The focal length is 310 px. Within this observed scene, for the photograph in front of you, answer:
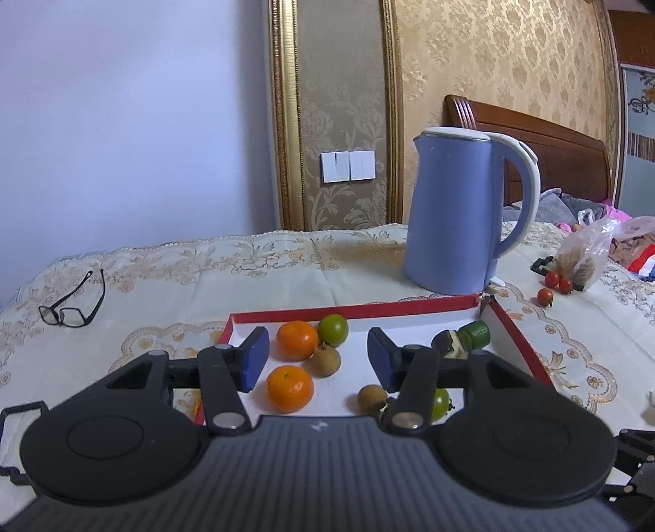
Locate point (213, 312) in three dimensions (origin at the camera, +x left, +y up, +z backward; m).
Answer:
(0.145, -0.074, -0.400)

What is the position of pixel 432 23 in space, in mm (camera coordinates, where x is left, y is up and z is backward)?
(-421, 867, -819)

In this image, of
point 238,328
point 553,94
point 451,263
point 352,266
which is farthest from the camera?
point 553,94

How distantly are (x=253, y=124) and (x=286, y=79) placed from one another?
0.181 metres

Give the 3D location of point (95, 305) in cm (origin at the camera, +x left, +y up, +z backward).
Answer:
(37.3, -7.8, -40.8)

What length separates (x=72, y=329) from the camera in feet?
1.143

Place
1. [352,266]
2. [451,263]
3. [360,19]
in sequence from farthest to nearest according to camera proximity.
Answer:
[360,19], [352,266], [451,263]

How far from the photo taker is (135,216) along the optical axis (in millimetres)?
826

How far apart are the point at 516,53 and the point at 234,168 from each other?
4.535 ft

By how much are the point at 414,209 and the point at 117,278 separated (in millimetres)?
534

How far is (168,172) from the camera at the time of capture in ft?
2.669

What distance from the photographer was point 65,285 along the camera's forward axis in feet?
1.513

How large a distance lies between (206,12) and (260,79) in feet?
0.975

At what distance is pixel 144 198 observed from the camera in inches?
32.17

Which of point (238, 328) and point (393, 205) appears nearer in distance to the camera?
point (238, 328)

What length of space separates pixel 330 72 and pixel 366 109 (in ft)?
0.519

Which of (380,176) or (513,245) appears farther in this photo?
(380,176)

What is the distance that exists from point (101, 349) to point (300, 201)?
0.665m

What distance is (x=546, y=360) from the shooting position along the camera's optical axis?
0.882ft

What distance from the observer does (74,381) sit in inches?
10.20

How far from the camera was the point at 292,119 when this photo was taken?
0.769 meters

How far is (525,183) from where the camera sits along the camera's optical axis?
12.66 inches

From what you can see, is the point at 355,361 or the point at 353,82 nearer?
the point at 355,361
